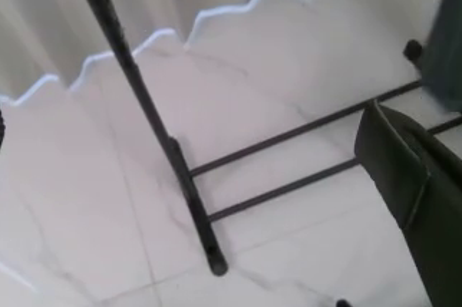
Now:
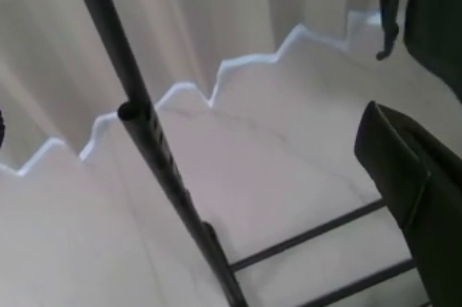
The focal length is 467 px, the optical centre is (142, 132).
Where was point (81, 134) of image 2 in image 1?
[72, 71]
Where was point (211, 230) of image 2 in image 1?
[176, 144]
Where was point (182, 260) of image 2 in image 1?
[151, 169]
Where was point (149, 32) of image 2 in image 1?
out of view
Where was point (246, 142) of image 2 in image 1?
[213, 77]
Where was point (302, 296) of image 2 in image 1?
[247, 195]
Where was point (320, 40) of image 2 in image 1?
out of view
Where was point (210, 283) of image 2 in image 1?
[172, 185]
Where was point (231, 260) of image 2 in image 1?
[191, 167]
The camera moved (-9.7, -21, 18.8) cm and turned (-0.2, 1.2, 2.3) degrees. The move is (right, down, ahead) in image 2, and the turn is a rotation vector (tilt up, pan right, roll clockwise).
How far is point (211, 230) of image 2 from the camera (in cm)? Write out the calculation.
Match in image 1: (176, 144)
Lens distortion: small
With the camera's turn undone = (176, 144) rotated by (0.2, -1.2, -2.3) degrees = (167, 141)
Shift in y = 141 − 230 = -89 px
Pixels from centre = 141 − 132 = 9 px
Depth = (focal length × move down − pixels from centre × move ahead) ÷ shift = (467 × (-21) − 9 × 18.8) ÷ (-89) = (-9807 − 169.2) ÷ (-89) = -9976.2 ÷ (-89) = 112.1 cm
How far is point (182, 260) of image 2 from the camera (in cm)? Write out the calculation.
Match in image 1: (151, 169)
Lens distortion: small
With the camera's turn undone = (151, 169) rotated by (0.2, -1.2, -2.3) degrees = (143, 167)
Shift in y = 167 − 260 = -93 px
Pixels from centre = 167 − 132 = 35 px
Depth = (focal length × move down − pixels from centre × move ahead) ÷ shift = (467 × (-21) − 35 × 18.8) ÷ (-93) = (-9807 − 658) ÷ (-93) = -10465 ÷ (-93) = 112.5 cm
